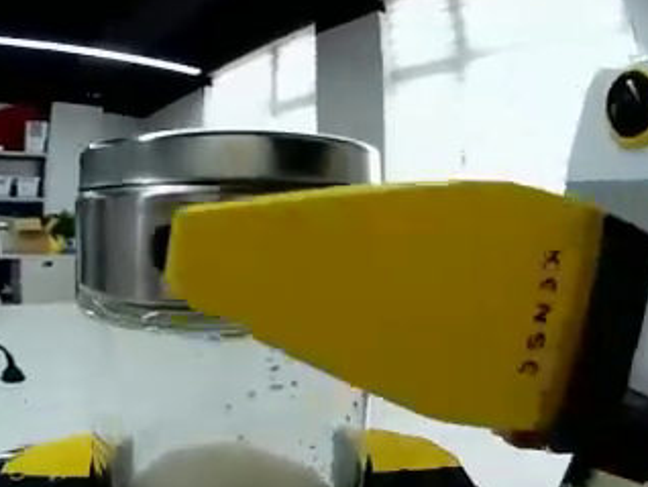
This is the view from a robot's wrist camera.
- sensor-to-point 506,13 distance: 2.09 metres.
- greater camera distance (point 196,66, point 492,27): Point 196,66.
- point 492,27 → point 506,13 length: 0.13 metres.
